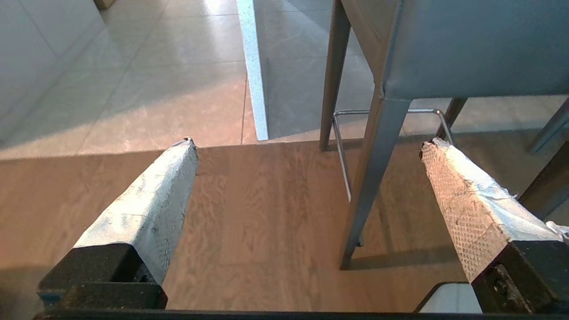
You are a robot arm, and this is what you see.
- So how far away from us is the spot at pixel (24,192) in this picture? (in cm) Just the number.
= 90
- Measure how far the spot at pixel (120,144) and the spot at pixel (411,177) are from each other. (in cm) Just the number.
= 101
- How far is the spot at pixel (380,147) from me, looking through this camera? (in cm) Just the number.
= 41
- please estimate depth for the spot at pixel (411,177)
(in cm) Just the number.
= 92
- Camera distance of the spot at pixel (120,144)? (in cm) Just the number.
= 103
